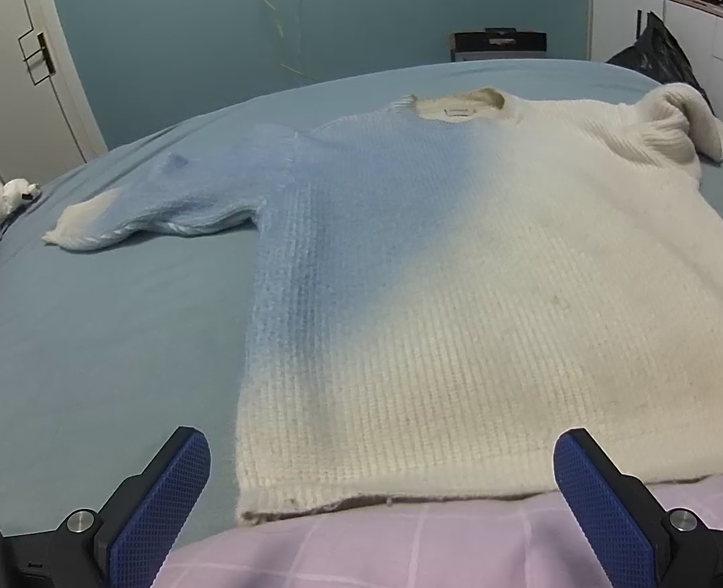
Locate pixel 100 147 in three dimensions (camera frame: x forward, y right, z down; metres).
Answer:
(1.529, -1.212, -0.675)

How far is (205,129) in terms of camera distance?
2.537 ft

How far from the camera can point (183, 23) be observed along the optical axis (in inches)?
53.13

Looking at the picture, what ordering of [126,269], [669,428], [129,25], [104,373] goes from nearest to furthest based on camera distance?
1. [669,428]
2. [104,373]
3. [126,269]
4. [129,25]

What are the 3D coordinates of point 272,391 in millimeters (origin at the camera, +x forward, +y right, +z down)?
(281, -63, 68)

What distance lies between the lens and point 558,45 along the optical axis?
1.553m

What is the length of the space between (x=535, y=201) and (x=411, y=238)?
0.491 ft

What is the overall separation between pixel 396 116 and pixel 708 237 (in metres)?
0.481

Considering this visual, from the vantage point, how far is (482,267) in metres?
0.357

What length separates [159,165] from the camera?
0.594 m

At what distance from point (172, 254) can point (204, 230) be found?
0.049m

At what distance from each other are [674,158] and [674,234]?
0.185 m

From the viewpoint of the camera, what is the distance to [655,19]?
0.986 m

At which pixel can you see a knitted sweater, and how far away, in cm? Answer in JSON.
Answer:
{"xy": [477, 286], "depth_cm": 34.2}

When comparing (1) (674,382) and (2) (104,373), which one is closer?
(1) (674,382)

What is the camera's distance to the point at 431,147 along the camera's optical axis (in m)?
0.525

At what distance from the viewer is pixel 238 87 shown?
1.584 meters

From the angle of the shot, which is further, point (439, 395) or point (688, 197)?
point (688, 197)
